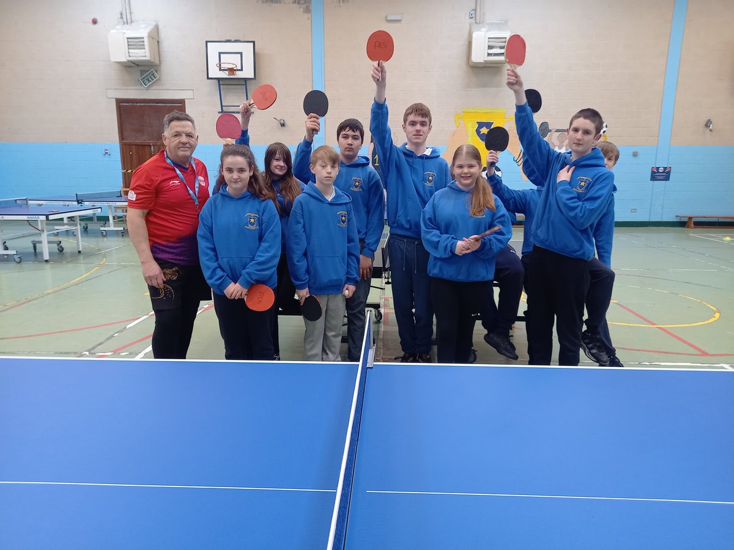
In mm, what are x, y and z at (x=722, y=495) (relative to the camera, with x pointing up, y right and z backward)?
(-492, 791, -1040)

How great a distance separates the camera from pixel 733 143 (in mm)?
10406

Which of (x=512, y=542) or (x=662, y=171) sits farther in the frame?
(x=662, y=171)

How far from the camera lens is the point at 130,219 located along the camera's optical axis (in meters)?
2.39

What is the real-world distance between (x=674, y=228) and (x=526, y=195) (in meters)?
9.62

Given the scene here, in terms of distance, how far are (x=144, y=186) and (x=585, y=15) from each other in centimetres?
1083

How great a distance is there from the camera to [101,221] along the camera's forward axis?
11.3 m

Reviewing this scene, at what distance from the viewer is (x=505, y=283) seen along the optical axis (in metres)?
3.34

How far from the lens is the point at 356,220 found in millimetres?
3148

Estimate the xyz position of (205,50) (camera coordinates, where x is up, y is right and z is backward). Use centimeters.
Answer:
(491, -352, -1020)

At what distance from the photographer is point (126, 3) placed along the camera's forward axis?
10094 mm

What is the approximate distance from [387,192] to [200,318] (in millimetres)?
2446

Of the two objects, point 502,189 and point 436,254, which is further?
point 502,189

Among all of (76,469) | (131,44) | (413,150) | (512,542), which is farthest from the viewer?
(131,44)

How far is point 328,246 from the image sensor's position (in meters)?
2.78

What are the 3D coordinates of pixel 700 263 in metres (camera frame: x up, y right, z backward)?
(0.18, 4.98, -6.96)

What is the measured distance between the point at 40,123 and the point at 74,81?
1254mm

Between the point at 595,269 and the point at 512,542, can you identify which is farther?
the point at 595,269

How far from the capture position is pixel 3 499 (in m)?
1.03

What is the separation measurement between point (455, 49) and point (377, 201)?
8426 millimetres

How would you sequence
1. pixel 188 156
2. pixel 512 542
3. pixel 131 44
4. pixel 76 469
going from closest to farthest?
1. pixel 512 542
2. pixel 76 469
3. pixel 188 156
4. pixel 131 44

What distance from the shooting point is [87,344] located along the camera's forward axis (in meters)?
3.70

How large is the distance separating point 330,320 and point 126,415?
166 cm
